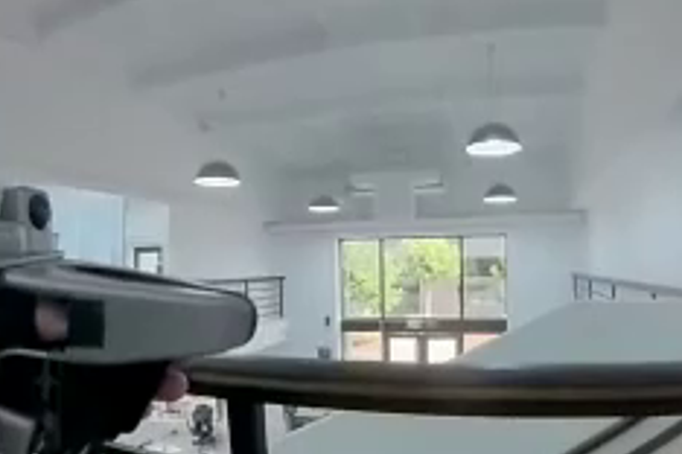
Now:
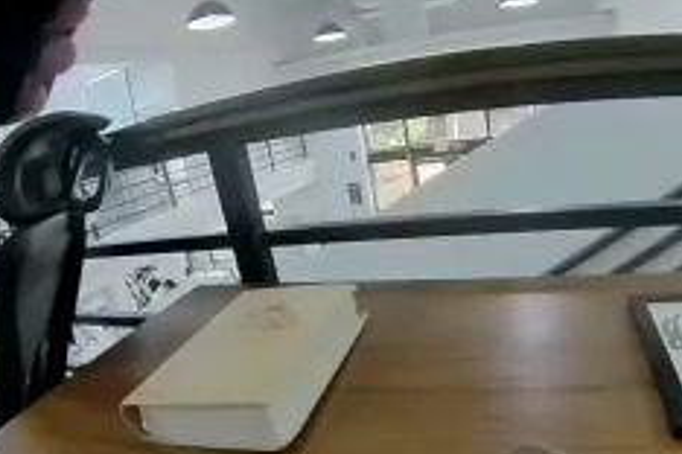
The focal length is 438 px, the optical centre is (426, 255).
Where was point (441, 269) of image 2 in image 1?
out of view
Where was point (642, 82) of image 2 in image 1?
[619, 410]
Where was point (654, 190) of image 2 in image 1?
hidden
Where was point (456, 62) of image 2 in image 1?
[464, 377]
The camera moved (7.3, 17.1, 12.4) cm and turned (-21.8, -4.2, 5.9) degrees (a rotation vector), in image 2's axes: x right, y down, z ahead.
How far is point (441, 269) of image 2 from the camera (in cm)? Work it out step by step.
In image 1: out of view, so can't triangulate
Depth by eye ≈ 214.9 cm
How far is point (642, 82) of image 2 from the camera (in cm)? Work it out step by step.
In image 1: (619, 410)
Lens distortion: too large to triangulate
Depth by eye ≈ 47.8 cm
